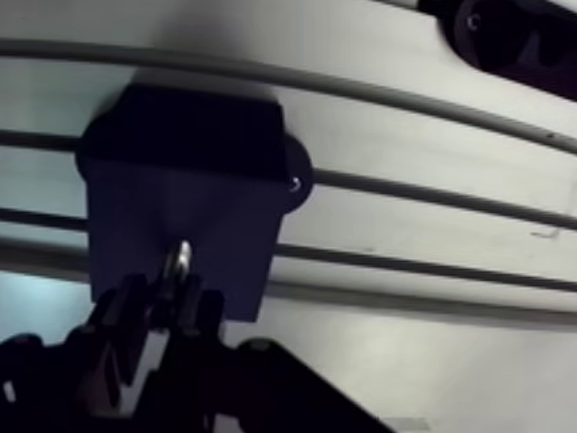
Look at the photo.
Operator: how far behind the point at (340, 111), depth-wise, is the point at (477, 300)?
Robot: The point at (477, 300) is 8.0 cm farther back.
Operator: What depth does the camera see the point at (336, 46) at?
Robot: I'd say 23.2 cm.
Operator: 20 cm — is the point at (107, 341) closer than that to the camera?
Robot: yep
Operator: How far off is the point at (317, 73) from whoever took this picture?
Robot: Maybe 24.5 cm.
